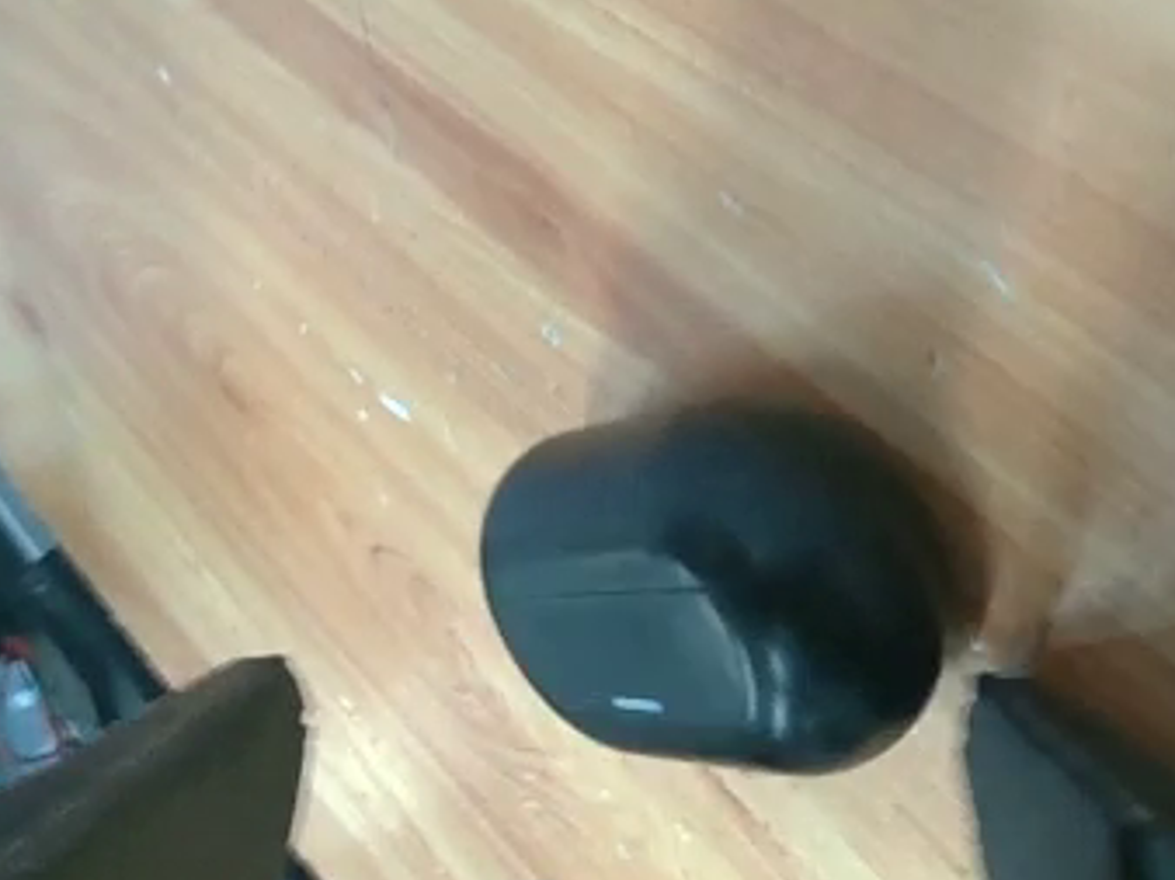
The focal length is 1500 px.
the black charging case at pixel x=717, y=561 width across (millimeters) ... 36
